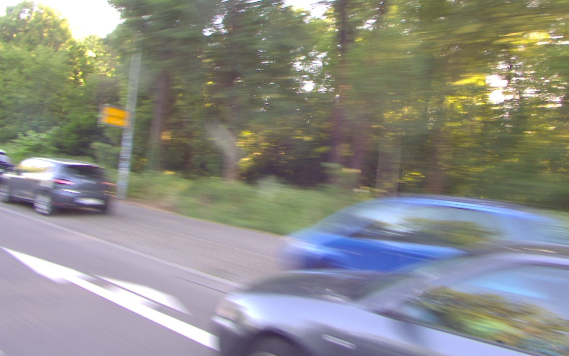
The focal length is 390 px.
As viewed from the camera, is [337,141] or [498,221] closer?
[498,221]

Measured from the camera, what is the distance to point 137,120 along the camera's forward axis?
1974cm

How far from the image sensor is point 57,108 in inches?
1168

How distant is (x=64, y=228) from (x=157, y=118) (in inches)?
413

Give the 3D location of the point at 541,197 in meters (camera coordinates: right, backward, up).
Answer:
(7.16, -10.24, -0.52)

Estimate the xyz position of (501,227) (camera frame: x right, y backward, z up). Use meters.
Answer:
(2.50, -4.26, -0.55)

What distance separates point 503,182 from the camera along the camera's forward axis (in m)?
11.4

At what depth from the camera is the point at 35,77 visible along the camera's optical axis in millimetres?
28912

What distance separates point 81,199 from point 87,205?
204 mm

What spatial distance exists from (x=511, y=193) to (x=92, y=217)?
12221 mm

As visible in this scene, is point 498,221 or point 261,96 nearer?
point 498,221

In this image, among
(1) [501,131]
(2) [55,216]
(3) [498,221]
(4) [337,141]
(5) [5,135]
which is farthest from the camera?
(5) [5,135]

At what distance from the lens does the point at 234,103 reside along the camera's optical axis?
49.4 ft

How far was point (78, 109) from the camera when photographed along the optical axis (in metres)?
29.6

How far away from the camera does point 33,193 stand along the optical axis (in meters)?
10.9

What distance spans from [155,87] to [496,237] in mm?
18342

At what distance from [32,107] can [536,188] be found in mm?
31685

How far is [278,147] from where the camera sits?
25.3 metres

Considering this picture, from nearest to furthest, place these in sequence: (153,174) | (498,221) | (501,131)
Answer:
1. (498,221)
2. (501,131)
3. (153,174)

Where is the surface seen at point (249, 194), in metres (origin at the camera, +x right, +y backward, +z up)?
(-1.17, -13.19, -0.56)

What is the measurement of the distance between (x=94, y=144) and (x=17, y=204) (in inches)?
416

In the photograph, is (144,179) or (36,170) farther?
(144,179)

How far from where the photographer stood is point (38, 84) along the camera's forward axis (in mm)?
29073
